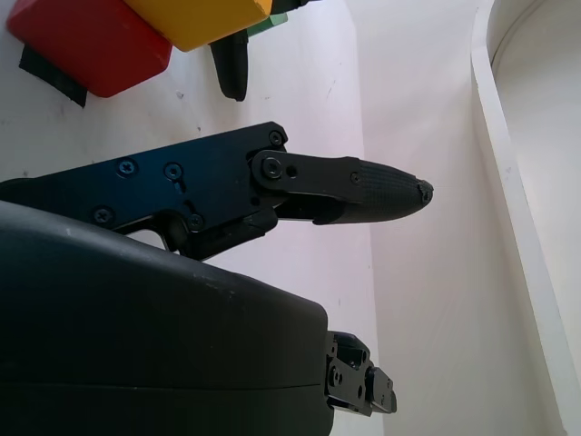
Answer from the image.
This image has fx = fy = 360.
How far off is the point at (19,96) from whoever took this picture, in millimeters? 147 millimeters
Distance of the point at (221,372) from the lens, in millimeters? 67 millimeters
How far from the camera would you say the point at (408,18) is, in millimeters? 854 millimeters
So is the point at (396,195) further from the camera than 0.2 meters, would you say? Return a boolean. False
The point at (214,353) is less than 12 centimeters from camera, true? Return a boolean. True
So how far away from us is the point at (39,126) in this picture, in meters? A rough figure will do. 0.15 meters
